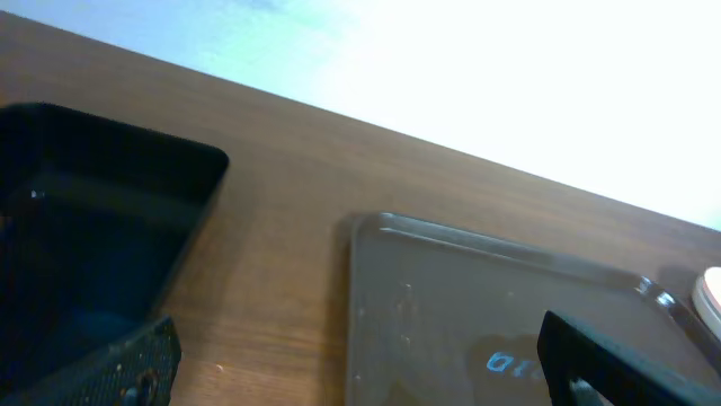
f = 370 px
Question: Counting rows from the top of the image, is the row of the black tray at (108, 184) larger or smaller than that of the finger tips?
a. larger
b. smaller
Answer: b

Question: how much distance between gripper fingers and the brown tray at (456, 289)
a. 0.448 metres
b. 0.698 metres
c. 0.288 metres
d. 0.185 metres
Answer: c

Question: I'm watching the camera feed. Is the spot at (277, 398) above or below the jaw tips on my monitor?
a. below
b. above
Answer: a

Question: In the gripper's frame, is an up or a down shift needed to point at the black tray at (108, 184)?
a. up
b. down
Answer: b

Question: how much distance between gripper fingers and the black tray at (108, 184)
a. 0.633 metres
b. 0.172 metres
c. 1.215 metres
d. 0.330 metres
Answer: d

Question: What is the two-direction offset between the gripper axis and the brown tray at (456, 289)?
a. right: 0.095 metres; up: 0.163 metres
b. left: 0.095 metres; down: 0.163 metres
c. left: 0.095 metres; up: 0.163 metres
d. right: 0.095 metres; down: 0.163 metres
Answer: d

